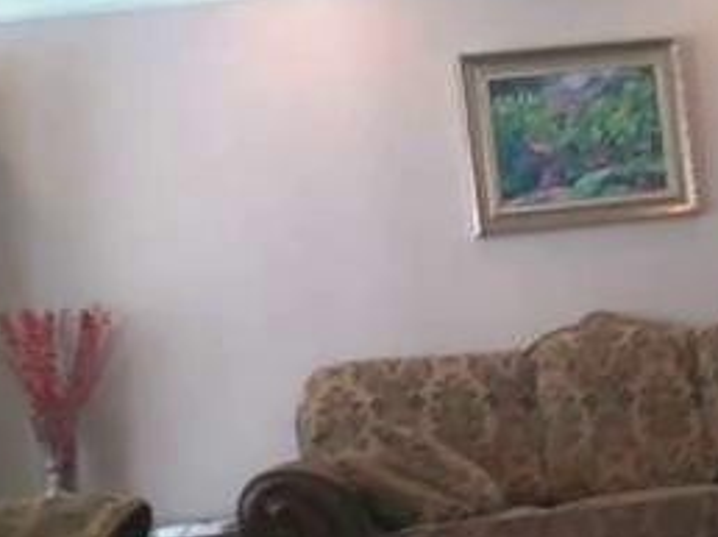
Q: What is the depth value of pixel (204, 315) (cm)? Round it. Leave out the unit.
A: 393
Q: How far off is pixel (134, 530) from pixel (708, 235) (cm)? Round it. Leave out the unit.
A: 234
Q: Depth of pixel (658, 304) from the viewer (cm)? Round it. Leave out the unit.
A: 383
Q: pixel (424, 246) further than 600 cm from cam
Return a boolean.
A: False
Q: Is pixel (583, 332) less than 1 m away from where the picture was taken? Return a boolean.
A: False
